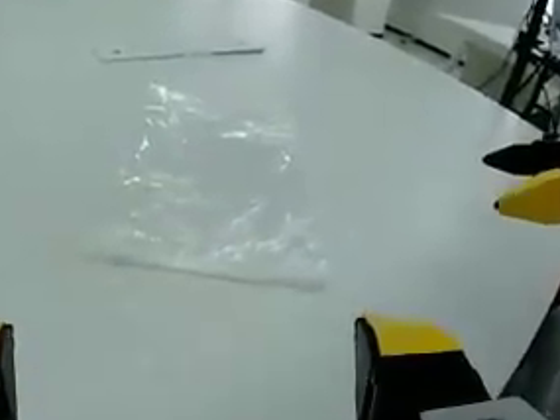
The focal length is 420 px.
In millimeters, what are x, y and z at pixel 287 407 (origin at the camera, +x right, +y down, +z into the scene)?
(10, 111, 216)

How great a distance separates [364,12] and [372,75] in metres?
3.568

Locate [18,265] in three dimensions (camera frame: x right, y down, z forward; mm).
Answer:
(-163, 42, 227)

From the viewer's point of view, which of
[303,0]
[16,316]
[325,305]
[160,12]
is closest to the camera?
[16,316]

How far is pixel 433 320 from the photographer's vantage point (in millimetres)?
295

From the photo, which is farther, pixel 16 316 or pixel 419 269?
pixel 419 269

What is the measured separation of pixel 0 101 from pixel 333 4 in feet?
11.996

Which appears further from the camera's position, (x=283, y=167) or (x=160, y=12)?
(x=160, y=12)

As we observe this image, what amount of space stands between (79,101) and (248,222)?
0.241 meters

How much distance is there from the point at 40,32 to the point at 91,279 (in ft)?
1.696

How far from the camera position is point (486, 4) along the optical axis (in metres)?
3.684

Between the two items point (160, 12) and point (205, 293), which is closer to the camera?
point (205, 293)

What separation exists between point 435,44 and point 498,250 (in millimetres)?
4516

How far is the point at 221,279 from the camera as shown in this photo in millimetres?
275

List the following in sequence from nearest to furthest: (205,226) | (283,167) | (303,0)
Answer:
(205,226) < (283,167) < (303,0)

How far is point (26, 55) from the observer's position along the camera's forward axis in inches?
18.03

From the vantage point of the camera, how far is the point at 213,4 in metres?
0.894

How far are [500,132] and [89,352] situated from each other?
0.710 meters

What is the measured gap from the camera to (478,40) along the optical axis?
2010mm

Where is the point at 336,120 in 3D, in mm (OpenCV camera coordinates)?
(75, -111, 520)

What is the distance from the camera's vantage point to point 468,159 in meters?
0.536

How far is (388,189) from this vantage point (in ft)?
1.383

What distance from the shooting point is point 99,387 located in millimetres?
190
